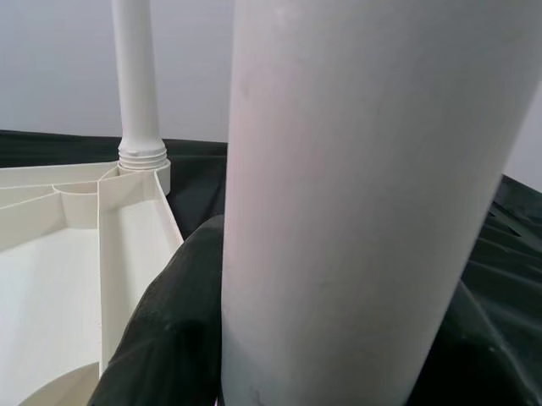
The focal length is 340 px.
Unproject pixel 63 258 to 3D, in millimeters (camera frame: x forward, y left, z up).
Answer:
(300, 180, -52)

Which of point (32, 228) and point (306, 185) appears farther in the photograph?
point (32, 228)

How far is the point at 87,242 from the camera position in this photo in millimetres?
322

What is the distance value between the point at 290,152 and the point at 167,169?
0.369 meters

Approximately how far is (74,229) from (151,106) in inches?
5.78

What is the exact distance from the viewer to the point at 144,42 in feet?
1.114

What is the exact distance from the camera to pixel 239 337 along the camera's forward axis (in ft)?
0.183

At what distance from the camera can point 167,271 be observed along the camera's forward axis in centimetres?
6.4

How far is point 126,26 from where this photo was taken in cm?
32.4

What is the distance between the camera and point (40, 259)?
0.970ft

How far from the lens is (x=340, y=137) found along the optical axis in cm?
4.5

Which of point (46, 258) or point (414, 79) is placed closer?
point (414, 79)

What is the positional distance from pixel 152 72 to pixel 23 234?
0.199 m

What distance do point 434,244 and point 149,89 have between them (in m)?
0.361

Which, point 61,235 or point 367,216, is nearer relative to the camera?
point 367,216

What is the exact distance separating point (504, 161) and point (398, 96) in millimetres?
23

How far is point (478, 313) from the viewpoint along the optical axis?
0.198 ft

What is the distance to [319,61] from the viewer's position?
4.2 centimetres

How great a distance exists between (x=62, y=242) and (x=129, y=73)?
179mm

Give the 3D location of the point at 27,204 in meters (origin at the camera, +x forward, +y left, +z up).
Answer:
(0.290, 0.204, -0.003)

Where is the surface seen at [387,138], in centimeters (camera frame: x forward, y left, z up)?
(4.5, -1.6, 0.8)
